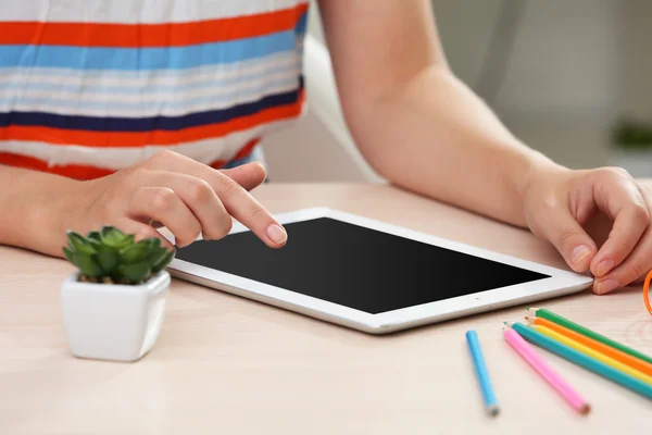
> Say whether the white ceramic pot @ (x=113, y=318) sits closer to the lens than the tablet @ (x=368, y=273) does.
Yes
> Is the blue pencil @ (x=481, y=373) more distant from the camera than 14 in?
Yes
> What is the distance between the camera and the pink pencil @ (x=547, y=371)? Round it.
~30 in
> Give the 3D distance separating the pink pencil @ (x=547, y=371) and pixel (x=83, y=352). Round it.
~11 in
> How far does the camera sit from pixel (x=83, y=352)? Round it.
~31 in
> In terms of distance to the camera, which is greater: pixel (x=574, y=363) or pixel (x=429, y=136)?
Pixel (x=429, y=136)
